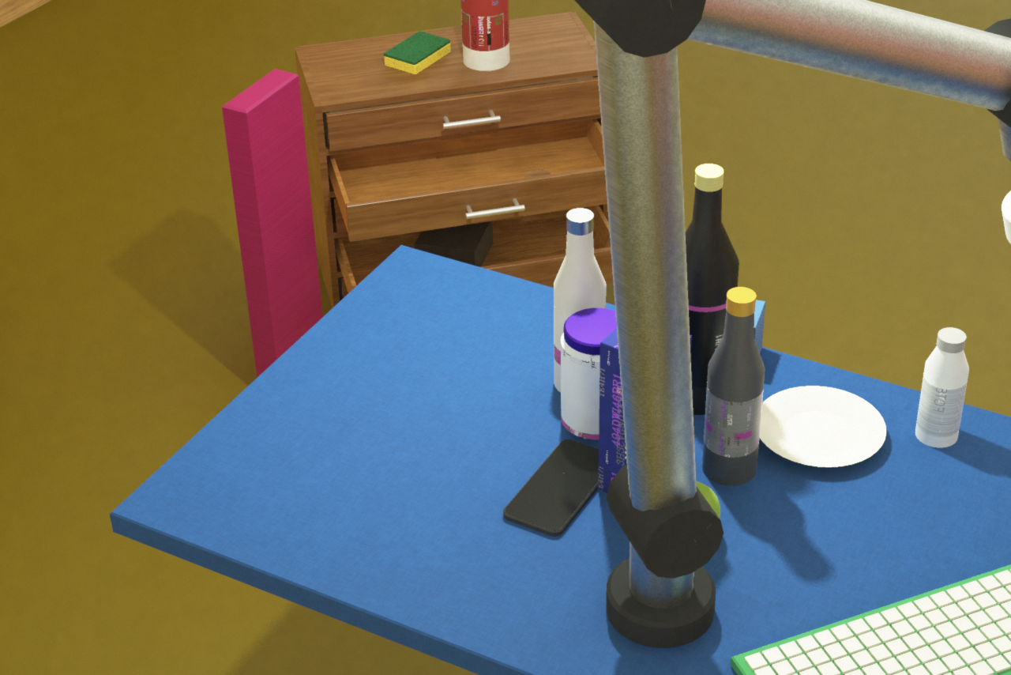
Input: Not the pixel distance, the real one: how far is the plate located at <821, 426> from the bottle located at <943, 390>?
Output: approximately 0.15 metres
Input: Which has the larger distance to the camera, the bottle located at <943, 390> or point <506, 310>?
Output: point <506, 310>
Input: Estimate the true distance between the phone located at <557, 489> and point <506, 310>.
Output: approximately 0.36 metres
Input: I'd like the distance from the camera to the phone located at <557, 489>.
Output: approximately 1.88 metres
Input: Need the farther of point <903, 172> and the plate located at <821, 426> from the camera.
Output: point <903, 172>
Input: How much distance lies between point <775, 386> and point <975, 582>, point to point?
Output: approximately 0.39 metres
